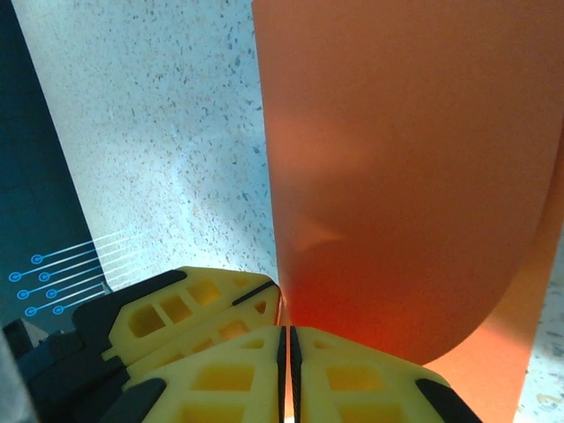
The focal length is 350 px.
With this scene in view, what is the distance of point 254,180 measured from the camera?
15.3cm

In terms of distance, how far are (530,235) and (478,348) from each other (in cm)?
3.7

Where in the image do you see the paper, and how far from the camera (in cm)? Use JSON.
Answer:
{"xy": [405, 175], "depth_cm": 9.2}

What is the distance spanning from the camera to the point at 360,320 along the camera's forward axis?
0.12 metres

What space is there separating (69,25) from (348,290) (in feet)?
1.11

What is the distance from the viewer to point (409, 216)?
95 millimetres

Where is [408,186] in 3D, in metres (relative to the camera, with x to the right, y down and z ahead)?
(0.034, -0.008, 0.093)

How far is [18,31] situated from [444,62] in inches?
27.54

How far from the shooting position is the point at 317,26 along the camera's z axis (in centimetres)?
9.7

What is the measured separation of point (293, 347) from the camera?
7.8 centimetres

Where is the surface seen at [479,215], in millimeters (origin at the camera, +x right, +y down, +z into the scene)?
(46, 0, 81)

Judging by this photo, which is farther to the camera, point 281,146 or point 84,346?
point 281,146

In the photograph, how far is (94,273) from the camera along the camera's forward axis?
0.68 metres

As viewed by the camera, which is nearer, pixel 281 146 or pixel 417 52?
pixel 417 52

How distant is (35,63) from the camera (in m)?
0.49

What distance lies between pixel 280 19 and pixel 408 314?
100 millimetres

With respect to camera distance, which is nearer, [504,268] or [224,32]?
[504,268]

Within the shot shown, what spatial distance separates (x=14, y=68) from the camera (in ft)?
1.80
